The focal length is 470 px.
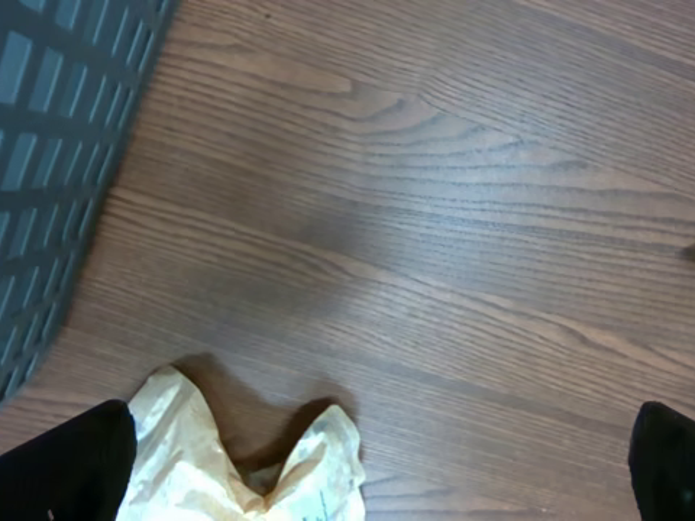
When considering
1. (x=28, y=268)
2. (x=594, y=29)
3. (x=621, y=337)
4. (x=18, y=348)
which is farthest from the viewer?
(x=621, y=337)

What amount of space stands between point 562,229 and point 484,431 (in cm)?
17.4

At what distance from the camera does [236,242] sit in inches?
14.01

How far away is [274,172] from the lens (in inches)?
13.71

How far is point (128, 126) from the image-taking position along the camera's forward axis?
12.91 inches

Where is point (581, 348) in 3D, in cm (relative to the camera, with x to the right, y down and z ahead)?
(18.8, 7.0, 36.5)

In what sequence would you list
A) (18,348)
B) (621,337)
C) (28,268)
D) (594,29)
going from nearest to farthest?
1. (28,268)
2. (18,348)
3. (594,29)
4. (621,337)

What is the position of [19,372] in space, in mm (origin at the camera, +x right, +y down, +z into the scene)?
(-213, 73, 318)

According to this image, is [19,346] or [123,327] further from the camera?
[123,327]

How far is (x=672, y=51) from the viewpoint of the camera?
0.33 meters

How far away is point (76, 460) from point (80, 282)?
0.32 metres

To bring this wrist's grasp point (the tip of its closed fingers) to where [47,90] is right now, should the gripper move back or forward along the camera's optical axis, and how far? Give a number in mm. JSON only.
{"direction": "forward", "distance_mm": 114}

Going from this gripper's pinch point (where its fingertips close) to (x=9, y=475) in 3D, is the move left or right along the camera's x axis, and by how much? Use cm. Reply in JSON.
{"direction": "left", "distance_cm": 5.2}

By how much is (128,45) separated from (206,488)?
0.906 ft

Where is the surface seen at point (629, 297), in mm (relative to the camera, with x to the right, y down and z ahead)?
(224, 29, 359)

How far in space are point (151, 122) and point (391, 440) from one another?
0.993 feet

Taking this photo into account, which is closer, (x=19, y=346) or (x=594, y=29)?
(x=19, y=346)

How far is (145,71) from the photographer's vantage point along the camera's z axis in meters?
0.31

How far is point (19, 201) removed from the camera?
225 millimetres

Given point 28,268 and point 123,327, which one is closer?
point 28,268

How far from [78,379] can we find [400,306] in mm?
254

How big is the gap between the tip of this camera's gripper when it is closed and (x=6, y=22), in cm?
18.7

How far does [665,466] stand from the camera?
3.05 inches

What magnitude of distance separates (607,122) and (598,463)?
0.913ft

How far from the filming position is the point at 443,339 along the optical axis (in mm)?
365

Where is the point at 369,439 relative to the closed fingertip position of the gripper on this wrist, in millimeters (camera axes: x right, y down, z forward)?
(13, 110, 282)

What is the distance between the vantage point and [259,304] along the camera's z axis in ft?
1.19
